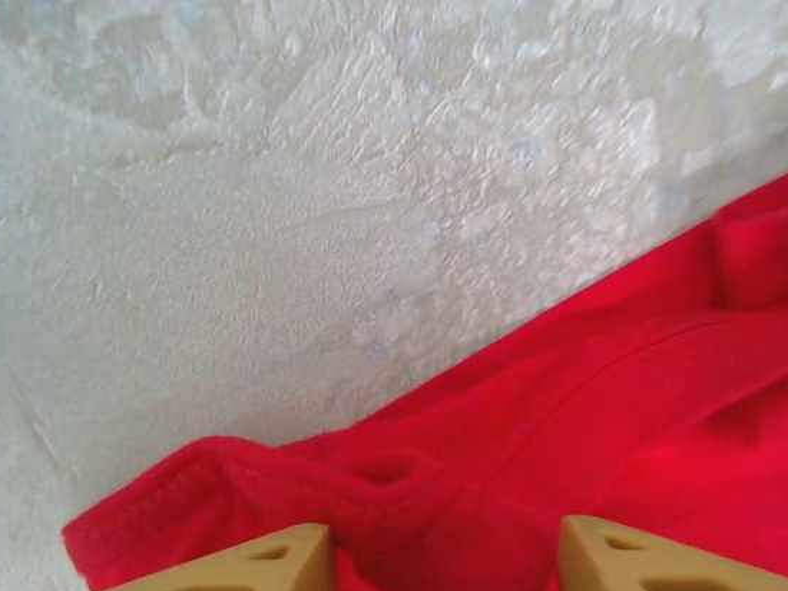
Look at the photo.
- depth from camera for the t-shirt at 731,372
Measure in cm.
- 10.5 centimetres
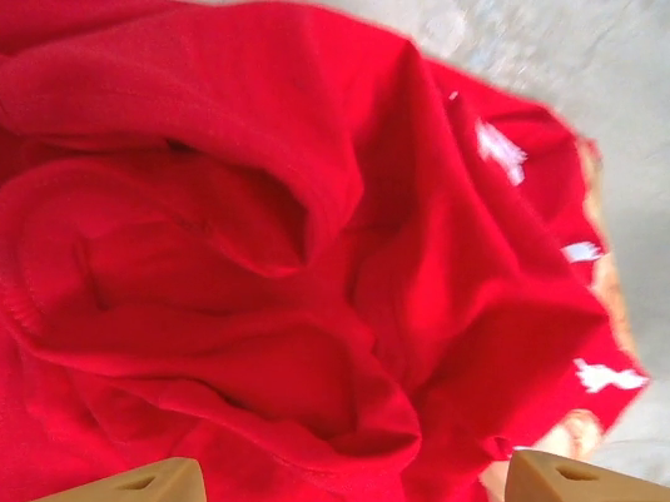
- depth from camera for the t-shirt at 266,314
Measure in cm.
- 16.4 centimetres
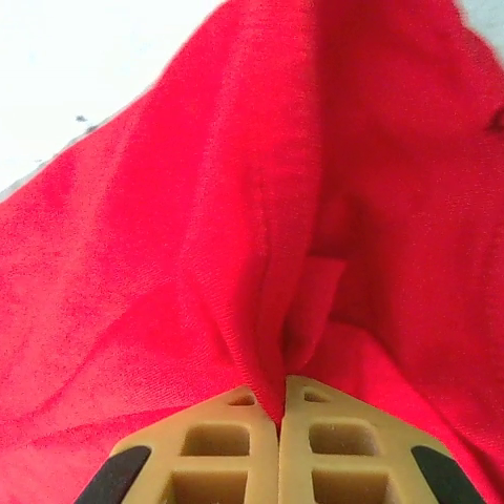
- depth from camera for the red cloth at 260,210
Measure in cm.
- 8.8 centimetres
